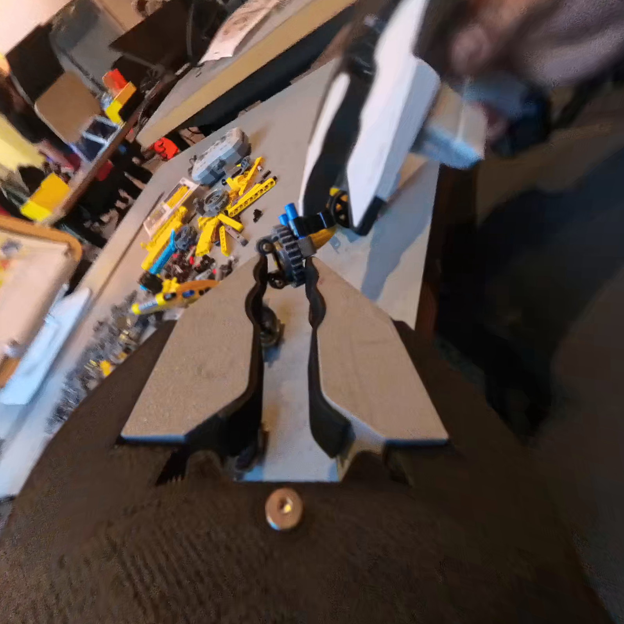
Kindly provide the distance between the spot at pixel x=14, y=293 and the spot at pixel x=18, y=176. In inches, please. approx. 109.4in
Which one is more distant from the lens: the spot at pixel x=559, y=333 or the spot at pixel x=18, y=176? the spot at pixel x=18, y=176
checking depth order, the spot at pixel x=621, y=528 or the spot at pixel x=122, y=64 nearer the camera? the spot at pixel x=621, y=528
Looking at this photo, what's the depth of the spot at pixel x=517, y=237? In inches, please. approx. 11.0in
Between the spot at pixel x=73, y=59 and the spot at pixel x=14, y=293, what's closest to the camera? the spot at pixel x=14, y=293
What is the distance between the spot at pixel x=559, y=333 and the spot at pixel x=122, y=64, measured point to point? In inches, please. approx. 184.2in
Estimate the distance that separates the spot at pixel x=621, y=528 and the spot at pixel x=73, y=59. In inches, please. approx. 275.2in
